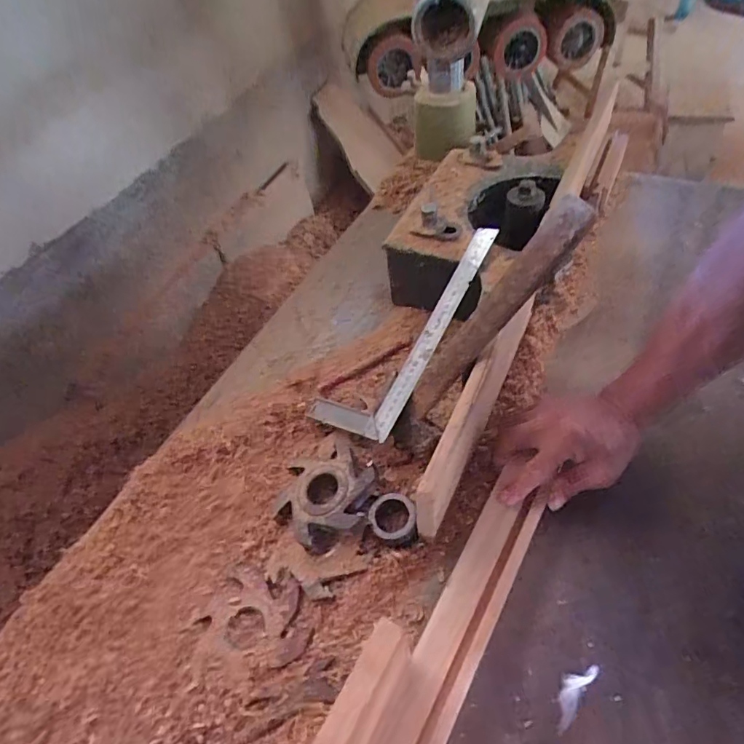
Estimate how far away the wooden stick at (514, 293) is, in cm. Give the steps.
Endpoints: (584, 201), (415, 416)
Real size ≈ 26.0 cm
Size in pixels = sqrt((584 - 415)^2 + (416 - 201)^2) = 273 px
Focal length ≈ 510 px
Distance from the camera = focal length * real size / size in pixels = 510 * 26.0 / 273 = 48.6 cm
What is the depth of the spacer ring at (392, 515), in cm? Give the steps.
Endpoints: (392, 492), (392, 546)
Real size ≈ 5.4 cm
Size in pixels = 546 - 492 = 54 px
Distance from the camera = focal length * real size / size in pixels = 510 * 5.4 / 54 = 51.0 cm
